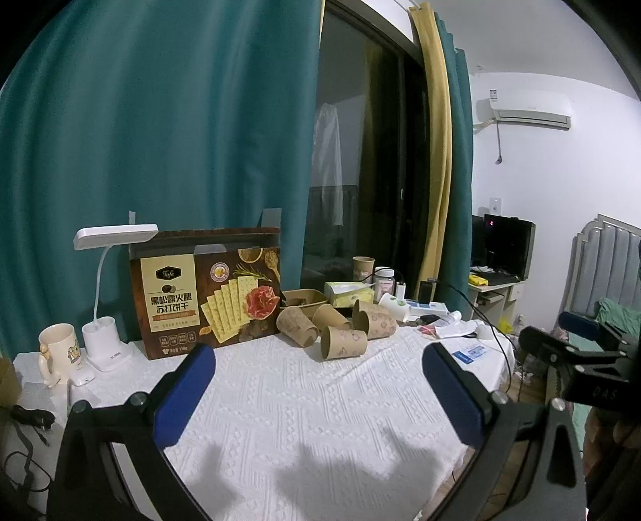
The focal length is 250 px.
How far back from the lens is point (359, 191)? 139.8cm.
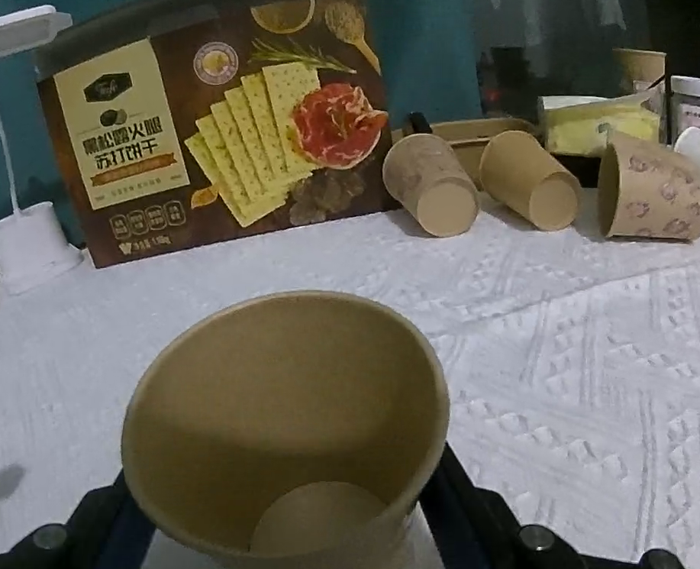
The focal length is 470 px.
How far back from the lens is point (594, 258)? 30.7cm.
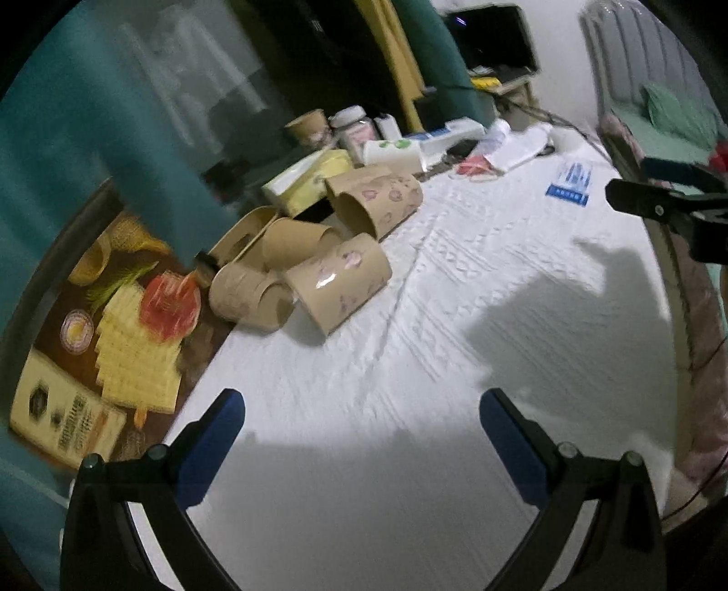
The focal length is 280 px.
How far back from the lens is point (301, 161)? 38.0cm.
